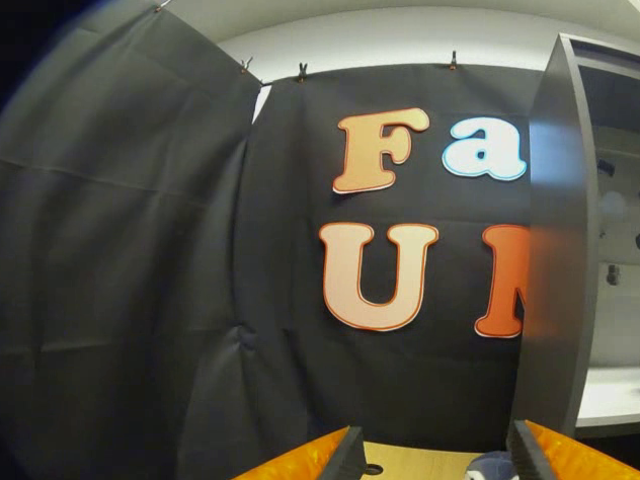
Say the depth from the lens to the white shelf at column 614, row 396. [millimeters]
246 mm
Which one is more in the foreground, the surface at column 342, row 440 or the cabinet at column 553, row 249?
the surface at column 342, row 440
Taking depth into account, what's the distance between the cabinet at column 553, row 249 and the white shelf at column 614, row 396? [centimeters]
27.6 cm
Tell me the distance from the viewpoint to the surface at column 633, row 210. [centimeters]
43.2 cm
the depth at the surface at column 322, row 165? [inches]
37.5 in
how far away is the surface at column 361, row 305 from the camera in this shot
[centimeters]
79.8 cm
